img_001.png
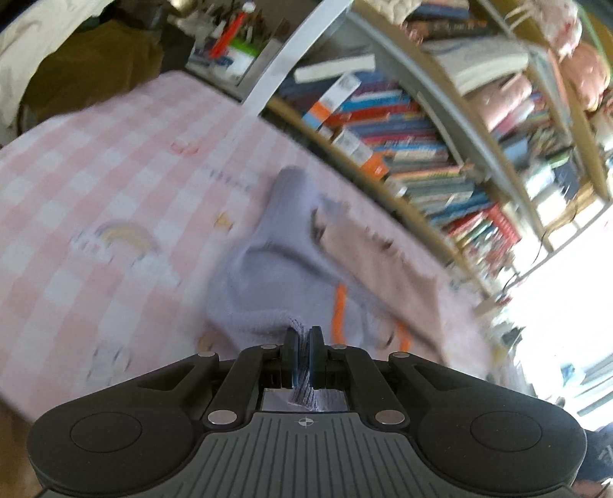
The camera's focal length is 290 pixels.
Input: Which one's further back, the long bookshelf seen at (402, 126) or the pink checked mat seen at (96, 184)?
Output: The long bookshelf, it's more distant.
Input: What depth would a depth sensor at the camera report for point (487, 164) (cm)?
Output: Depth: 75.6 cm.
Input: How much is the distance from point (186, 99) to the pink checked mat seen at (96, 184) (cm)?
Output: I'd say 27.9 cm.
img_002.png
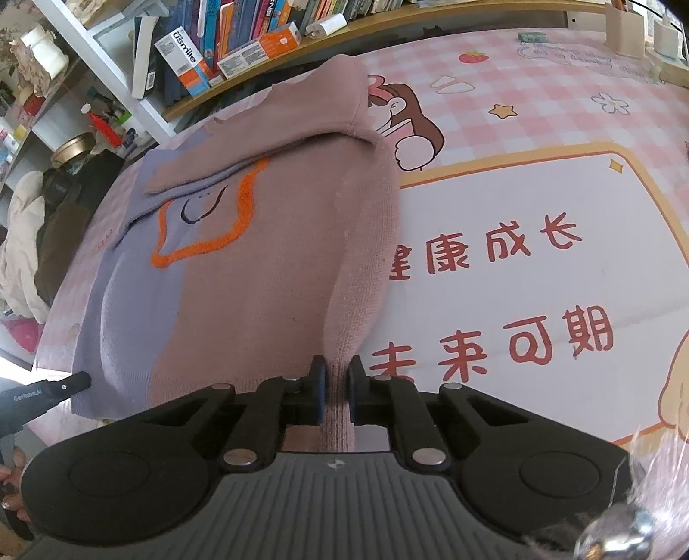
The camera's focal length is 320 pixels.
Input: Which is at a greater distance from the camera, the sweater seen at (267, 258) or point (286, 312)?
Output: The sweater seen at (267, 258), by depth.
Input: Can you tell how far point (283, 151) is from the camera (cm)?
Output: Roughly 29.3 cm.
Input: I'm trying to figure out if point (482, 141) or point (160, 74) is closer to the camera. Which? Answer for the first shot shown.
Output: The nearer one is point (160, 74).
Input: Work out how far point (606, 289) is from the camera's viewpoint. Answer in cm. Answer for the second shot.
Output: Maybe 13.0 cm.
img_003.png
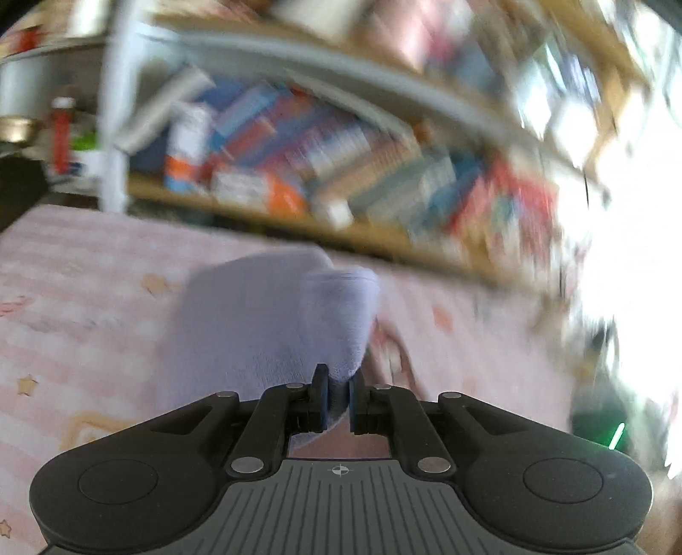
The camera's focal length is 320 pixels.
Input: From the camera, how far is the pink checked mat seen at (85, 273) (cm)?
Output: Roughly 35.1 cm from the viewpoint.
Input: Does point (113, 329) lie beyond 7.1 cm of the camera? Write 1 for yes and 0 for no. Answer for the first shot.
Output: 1
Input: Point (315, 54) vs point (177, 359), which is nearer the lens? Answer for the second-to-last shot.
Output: Pretty sure it's point (177, 359).
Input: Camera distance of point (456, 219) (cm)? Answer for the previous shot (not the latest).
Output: 19.2 cm.
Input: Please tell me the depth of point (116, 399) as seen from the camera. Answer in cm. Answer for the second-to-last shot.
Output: Maybe 20.8 cm.
